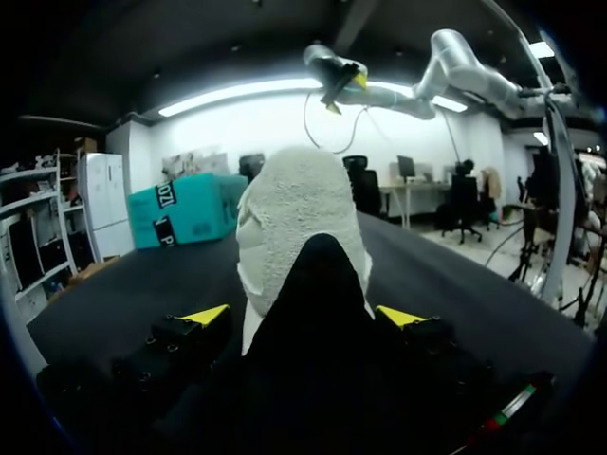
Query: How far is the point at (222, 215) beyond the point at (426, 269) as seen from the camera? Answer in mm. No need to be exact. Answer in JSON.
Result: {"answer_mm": 263}
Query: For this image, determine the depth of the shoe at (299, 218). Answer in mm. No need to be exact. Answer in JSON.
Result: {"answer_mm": 84}
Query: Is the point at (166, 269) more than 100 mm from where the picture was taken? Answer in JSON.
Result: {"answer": true}
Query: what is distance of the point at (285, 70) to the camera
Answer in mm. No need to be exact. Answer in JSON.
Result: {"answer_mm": 2233}
